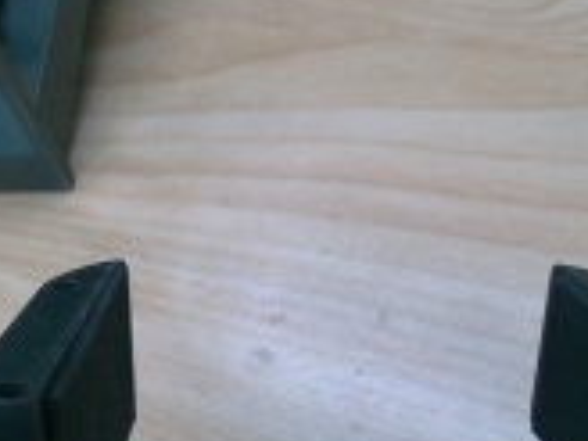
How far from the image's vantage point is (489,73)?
0.174 meters

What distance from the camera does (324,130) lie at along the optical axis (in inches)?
6.83

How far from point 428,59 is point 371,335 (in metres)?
0.072

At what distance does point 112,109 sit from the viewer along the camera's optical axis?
0.194 m

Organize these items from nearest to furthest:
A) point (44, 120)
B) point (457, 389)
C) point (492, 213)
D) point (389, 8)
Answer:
point (457, 389) < point (492, 213) < point (44, 120) < point (389, 8)

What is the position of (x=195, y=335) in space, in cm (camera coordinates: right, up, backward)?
(-1.9, -2.2, -14.7)

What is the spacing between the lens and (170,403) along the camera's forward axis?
13.9cm

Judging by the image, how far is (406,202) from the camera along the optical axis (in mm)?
156

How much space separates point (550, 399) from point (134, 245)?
0.307 feet

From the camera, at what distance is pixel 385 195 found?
158mm

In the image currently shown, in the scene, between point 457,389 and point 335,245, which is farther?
point 335,245

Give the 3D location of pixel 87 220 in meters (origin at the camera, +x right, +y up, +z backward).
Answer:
(-0.046, 0.000, -0.172)

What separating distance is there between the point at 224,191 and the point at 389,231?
3.8cm

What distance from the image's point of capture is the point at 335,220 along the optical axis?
0.515 ft

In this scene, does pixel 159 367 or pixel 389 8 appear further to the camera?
pixel 389 8

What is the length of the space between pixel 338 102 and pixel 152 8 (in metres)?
0.070

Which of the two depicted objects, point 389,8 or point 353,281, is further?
point 389,8

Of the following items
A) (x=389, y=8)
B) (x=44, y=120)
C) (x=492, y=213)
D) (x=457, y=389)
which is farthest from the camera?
(x=389, y=8)

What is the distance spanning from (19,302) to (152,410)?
4.3 centimetres

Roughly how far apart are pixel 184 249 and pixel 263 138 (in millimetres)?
33

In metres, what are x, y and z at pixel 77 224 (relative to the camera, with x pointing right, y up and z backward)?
(-0.048, -0.001, -0.172)

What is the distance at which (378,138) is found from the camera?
16.9 centimetres

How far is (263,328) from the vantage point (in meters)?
0.145
